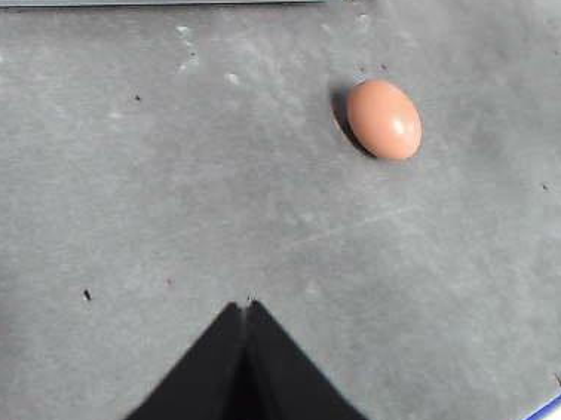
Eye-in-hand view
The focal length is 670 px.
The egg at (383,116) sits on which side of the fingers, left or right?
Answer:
Right
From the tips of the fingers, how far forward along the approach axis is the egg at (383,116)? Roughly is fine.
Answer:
33 centimetres
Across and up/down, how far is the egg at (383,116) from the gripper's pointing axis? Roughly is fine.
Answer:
9 centimetres to the right, 6 centimetres down
